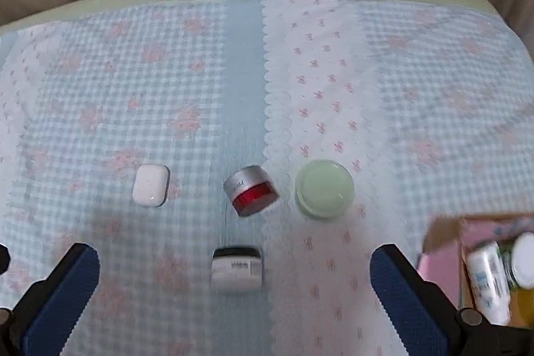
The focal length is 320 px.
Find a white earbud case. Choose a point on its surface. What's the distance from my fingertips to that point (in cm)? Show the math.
Where the fingertips would meet: at (234, 242), depth ~ 12.9 cm
White earbud case: at (151, 185), depth ~ 42.3 cm
Ahead = object depth - fingertip depth = 42.3 - 12.9 = 29.4 cm
Right of the fingertips ~ -10.8 cm
Down from the fingertips ~ 0.5 cm
Straight-line distance = sqrt(ahead**2 + right**2 + down**2) = sqrt(29.4**2 + (-10.8)**2 + 0.5**2) = 31.3 cm
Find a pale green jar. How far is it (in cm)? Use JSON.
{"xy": [325, 189], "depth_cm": 35.5}
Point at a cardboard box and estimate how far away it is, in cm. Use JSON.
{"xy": [445, 233], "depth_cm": 34.3}
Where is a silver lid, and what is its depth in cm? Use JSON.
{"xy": [252, 190], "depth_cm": 36.3}
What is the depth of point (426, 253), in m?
0.337
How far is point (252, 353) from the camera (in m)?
0.318
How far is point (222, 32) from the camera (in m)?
0.535
